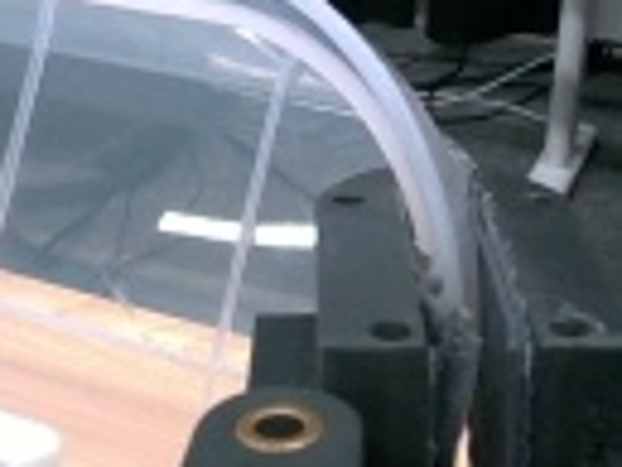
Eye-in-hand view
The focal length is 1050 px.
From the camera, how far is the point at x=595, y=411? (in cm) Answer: Approx. 7.8 centimetres.
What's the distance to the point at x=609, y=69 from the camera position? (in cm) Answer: Approx. 197.1 centimetres.
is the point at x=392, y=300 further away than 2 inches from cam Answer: Yes.
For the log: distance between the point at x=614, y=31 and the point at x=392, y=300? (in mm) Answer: Approx. 1547 millimetres.
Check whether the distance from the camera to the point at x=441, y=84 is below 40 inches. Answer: No.
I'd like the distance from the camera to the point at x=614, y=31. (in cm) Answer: Approx. 153.2 centimetres.
